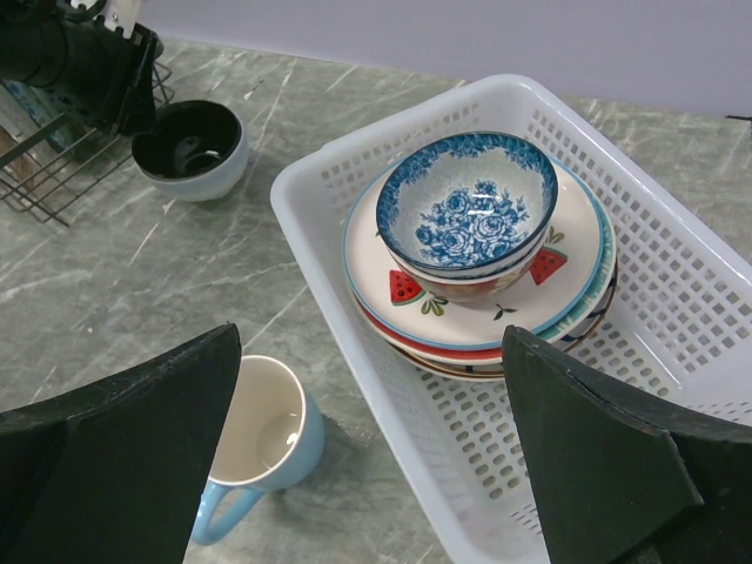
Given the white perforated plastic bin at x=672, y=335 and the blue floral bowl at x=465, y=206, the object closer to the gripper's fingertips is the blue floral bowl.
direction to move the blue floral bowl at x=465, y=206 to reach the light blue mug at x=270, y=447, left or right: left
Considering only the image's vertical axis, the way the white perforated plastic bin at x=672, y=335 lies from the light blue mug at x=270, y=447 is up.
